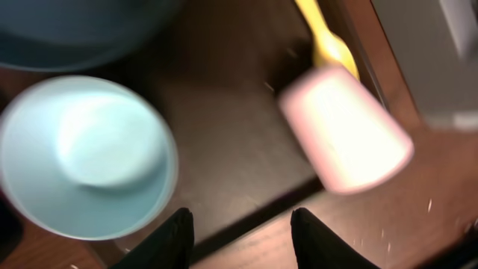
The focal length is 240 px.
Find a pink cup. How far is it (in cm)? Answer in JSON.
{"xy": [347, 131], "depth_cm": 17.3}
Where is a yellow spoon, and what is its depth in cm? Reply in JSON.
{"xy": [324, 37], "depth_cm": 21.0}
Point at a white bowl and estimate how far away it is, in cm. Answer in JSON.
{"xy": [85, 156], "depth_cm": 20.5}
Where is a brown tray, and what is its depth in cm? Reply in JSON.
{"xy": [246, 149], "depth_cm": 22.7}
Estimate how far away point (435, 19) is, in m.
0.179
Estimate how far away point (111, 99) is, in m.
0.196
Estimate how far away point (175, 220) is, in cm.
8.1
